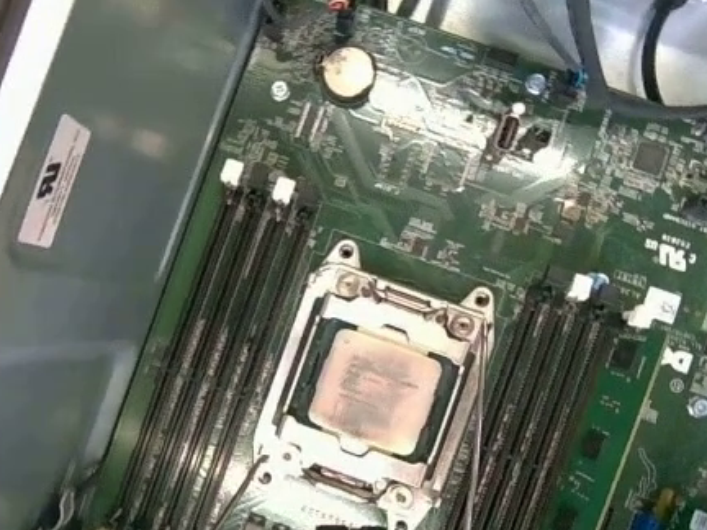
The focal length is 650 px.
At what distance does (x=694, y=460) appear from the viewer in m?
0.252

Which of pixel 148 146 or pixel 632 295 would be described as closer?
pixel 148 146

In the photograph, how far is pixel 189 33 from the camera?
197 millimetres

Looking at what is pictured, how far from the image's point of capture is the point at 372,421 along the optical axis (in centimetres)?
24.2

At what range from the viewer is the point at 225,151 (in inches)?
10.17

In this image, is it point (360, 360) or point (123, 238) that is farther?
point (360, 360)

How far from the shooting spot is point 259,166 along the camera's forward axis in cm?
25.7

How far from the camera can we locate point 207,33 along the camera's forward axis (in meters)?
0.212

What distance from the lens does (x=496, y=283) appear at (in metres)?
0.256

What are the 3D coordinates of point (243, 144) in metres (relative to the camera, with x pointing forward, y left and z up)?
(0.259, 0.044, 0.047)

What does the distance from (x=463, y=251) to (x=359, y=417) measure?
0.250 feet

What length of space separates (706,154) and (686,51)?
48 millimetres

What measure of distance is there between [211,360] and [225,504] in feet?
0.185

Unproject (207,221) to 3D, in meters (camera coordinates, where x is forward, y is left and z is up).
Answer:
(0.256, 0.058, 0.017)

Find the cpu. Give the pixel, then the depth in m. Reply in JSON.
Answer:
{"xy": [365, 386], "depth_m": 0.243}

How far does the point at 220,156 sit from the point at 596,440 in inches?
6.96

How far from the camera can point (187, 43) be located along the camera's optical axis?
0.198 meters
